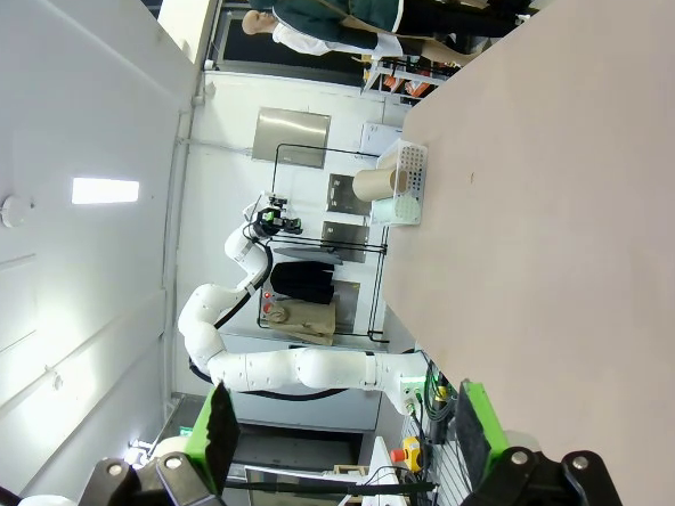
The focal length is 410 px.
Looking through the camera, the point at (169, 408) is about 445.0cm away.
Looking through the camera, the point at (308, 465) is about 480.9cm away.
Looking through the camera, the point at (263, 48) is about 402.6cm away.
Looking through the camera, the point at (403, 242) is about 111.7cm away.
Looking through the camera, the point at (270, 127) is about 407.3cm away.
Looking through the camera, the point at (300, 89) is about 406.0cm away.
